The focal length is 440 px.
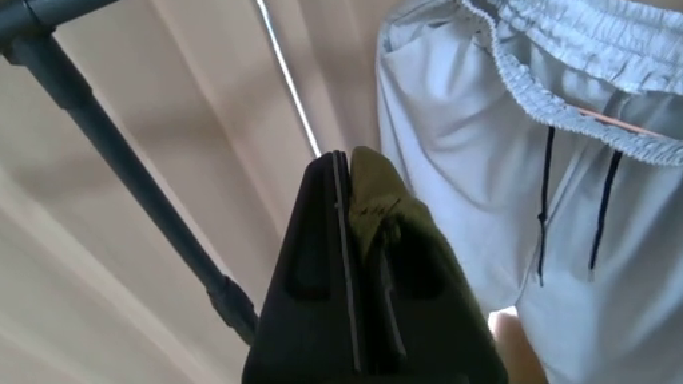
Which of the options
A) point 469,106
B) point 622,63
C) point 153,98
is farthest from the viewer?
point 153,98

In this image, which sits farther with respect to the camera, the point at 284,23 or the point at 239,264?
the point at 239,264

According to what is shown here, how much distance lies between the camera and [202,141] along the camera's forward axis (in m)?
0.620

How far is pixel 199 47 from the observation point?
535mm

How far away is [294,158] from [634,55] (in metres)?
0.458

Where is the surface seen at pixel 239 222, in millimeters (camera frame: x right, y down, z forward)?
(-178, 54, 743)

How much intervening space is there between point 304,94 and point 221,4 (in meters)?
0.151

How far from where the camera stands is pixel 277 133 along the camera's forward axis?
0.630 meters

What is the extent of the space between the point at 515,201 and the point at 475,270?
149 millimetres

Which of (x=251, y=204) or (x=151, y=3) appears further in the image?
(x=251, y=204)

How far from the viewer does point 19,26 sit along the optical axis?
210 millimetres

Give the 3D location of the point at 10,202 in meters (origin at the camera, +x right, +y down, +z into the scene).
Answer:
(-0.481, 0.016, 0.592)

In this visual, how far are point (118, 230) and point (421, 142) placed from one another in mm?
495

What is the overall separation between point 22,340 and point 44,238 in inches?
11.61

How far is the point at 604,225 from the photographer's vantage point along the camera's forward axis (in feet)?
1.239

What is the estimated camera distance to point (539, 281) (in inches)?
19.46

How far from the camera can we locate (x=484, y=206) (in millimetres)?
523

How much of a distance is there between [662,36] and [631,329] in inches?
11.52

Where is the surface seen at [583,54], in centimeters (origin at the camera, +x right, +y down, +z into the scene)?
(17.0, -9.7, 31.5)

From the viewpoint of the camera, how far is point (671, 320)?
38.2cm

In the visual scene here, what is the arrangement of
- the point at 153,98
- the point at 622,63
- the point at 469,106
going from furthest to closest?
the point at 153,98 → the point at 469,106 → the point at 622,63

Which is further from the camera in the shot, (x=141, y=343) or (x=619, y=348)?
(x=141, y=343)

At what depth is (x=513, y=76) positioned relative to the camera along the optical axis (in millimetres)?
334
